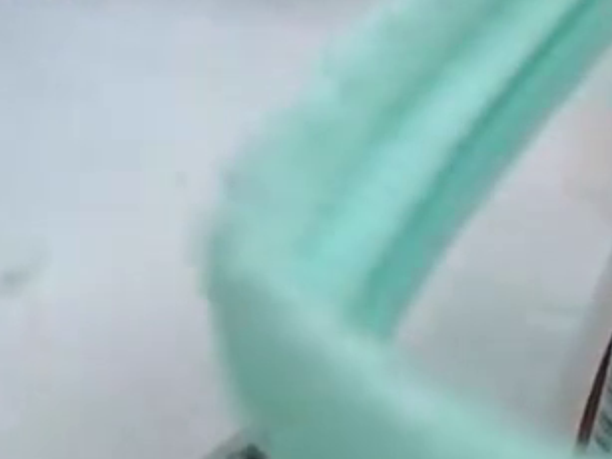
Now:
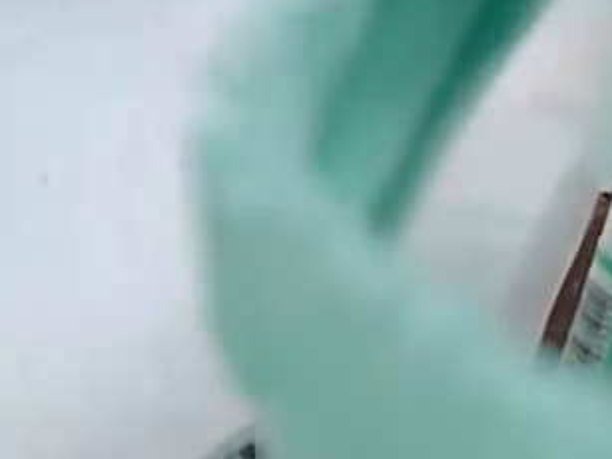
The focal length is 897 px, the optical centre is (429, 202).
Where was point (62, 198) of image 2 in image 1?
[188, 200]
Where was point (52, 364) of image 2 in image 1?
[159, 354]
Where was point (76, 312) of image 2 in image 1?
[187, 309]
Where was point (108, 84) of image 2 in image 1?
[244, 101]
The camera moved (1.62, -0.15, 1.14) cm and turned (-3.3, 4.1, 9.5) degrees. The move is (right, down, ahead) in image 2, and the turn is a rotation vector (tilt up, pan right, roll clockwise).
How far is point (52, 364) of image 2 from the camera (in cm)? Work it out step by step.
Match in image 1: (159, 354)
Lens distortion: small
Corrected for the turn = (159, 354) rotated by (3.3, -4.1, -9.5) degrees = (116, 353)
Shift in x = 116 - 52 = 64 px
Pixels from centre = 116 - 429 = -313 px
Depth = (focal length × move right - pixels from centre × move ahead) / shift = (897 × 1.62 - (-313) × 1.14) / 64 = (1453.14 - (-356.82)) / 64 = 1809.96 / 64 = 28.3 cm
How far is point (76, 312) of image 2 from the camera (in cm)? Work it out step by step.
Match in image 1: (187, 309)
Lens distortion: small
Corrected for the turn = (187, 309) rotated by (3.3, -4.1, -9.5) degrees = (136, 303)
Shift in x = 136 - 76 = 60 px
Pixels from centre = 136 - 429 = -293 px
Depth = (focal length × move right - pixels from centre × move ahead) / shift = (897 × 1.62 - (-293) × 1.14) / 60 = (1453.14 - (-334.02)) / 60 = 1787.16 / 60 = 29.8 cm
